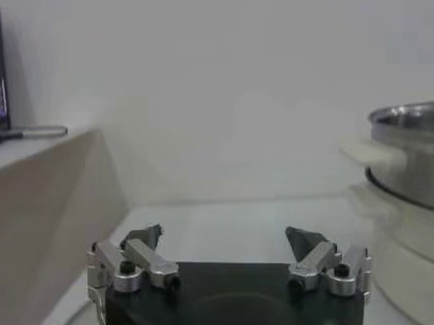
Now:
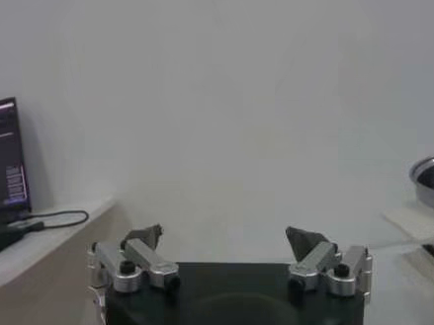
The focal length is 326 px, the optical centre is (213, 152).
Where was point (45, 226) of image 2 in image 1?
[24, 135]
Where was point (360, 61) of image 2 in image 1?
[346, 17]
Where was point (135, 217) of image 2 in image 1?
[113, 144]
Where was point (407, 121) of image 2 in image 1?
[381, 82]
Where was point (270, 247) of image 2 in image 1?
[237, 186]
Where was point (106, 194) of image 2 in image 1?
[86, 118]
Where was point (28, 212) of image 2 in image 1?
[7, 126]
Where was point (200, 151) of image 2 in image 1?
[182, 87]
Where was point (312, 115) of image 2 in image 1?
[294, 64]
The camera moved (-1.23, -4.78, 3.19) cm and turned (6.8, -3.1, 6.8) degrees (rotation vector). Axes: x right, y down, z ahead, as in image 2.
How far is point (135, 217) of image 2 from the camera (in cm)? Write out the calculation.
Same point in image 1: (113, 144)
Lens distortion: small
Corrected for the turn = (113, 144) rotated by (-6.8, 3.1, -6.8) degrees = (133, 193)
Parallax in y = 193 - 217 = -24 px
Pixels from centre = 193 - 152 = 41 px
Depth = (focal length · move down - pixels from centre · move ahead) / parallax = (326 · (-4.78) - 41 · 3.19) / (-24) = (-1558.28 - 130.79) / (-24) = -1689.07 / (-24) = 70.4 cm
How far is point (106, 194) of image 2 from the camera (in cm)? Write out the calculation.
Same point in image 1: (86, 118)
Lens distortion: small
Corrected for the turn = (86, 118) rotated by (-6.8, 3.1, -6.8) degrees = (105, 171)
Parallax in y = 171 - 194 = -23 px
Pixels from centre = 171 - 152 = 19 px
Depth = (focal length · move down - pixels from centre · move ahead) / parallax = (326 · (-4.78) - 19 · 3.19) / (-23) = (-1558.28 - 60.61) / (-23) = -1618.89 / (-23) = 70.4 cm
